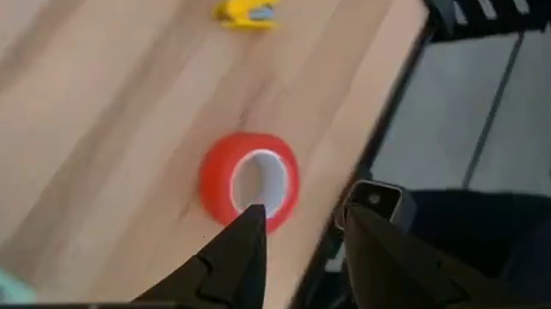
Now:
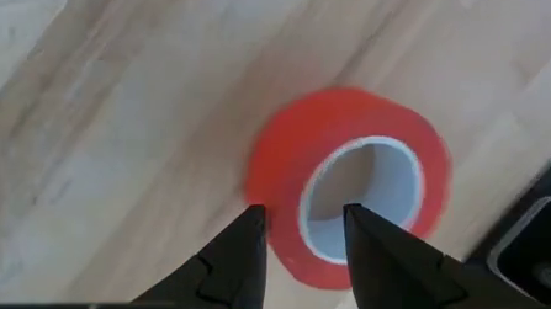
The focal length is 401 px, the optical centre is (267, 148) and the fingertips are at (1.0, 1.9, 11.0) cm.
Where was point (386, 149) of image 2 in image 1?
[267, 156]
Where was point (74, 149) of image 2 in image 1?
[109, 178]
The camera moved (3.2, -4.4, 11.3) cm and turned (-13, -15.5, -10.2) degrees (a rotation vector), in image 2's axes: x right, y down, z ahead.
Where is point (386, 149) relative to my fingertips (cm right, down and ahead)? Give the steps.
In image 1: (267, 156)
Lens distortion: small
With the camera's turn undone = (267, 156) rotated by (13, 15.5, 10.2) degrees = (386, 72)
Parallax in y = 72 − 149 = -77 px
Pixels from centre = 72 − 148 = -76 px
Depth = (focal length × move down − pixels from centre × move ahead) / parallax = (401 × (-4.4) − (-76) × 11.3) / (-77) = (-1764.4 − (-858.8)) / (-77) = -905.6 / (-77) = 11.8 cm
Right of the camera = (x − centre x) × depth / focal length = (386 − 267) × 11.8 / 401 = 3.5 cm
Down from the camera = (y − centre y) × depth / focal length = (149 − 148) × 11.8 / 401 = 0.0 cm
Offset = (right, down, depth) − fingertips = (3.5, 0.0, 11.8) − (1.0, 1.9, 11.0) = (2.5, -1.9, 0.8) cm
Would the fingertips close on that exact spot? maybe
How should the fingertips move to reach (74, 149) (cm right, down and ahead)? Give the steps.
In image 1: (109, 178)
Lens distortion: small
With the camera's turn undone = (109, 178) rotated by (13, 15.5, 10.2) degrees = (229, 70)
Parallax in x = 229 − 74 = 155 px
Pixels from centre = 229 − 267 = -38 px
Depth = (focal length × move right − pixels from centre × move ahead) / parallax = (401 × 3.2 − (-38) × 11.3) / 155 = (1283.2 − (-429.4)) / 155 = 1712.6 / 155 = 11.0 cm
Right of the camera = (x − centre x) × depth / focal length = (74 − 267) × 11.0 / 401 = -5.3 cm
Down from the camera = (y − centre y) × depth / focal length = (149 − 148) × 11.0 / 401 = 0.0 cm
Offset = (right, down, depth) − fingertips = (-5.3, 0.0, 11.0) − (1.0, 1.9, 11.0) = (-6.3, -1.9, 0.0) cm
Would the fingertips close on that exact spot? no
